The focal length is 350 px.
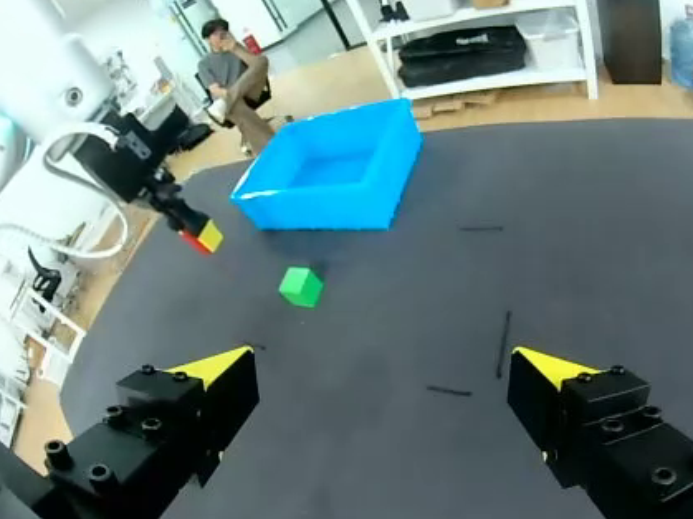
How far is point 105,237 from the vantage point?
9.025 ft

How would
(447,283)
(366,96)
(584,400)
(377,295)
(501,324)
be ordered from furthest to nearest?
(366,96) > (377,295) > (447,283) > (501,324) > (584,400)

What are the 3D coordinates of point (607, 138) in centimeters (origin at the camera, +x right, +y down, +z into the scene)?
(30.1, -13.9, 30.6)

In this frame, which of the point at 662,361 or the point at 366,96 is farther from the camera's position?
the point at 366,96

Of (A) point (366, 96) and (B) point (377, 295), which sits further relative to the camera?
(A) point (366, 96)

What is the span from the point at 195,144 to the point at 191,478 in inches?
174.21

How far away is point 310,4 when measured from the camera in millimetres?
3111

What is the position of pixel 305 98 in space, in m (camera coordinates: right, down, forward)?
(-0.402, -1.424, 2.885)

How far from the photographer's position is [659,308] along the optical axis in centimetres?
19.1

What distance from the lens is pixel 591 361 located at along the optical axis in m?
0.205

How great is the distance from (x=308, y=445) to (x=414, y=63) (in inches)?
76.55

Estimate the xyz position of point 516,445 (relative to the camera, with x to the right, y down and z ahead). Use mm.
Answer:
(114, 135, 201)

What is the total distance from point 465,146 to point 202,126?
407.7 centimetres

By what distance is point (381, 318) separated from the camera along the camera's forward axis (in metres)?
0.325

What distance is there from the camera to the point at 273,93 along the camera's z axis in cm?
347.9

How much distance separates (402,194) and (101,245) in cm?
332.1

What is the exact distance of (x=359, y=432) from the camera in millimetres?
266

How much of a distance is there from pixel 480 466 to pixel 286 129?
0.514m

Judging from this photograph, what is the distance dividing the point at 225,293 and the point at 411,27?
5.298 ft

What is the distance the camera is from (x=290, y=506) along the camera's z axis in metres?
0.247

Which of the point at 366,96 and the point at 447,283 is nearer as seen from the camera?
the point at 447,283

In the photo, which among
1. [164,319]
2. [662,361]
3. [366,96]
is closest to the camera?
[662,361]

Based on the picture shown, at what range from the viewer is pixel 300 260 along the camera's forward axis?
0.432 metres
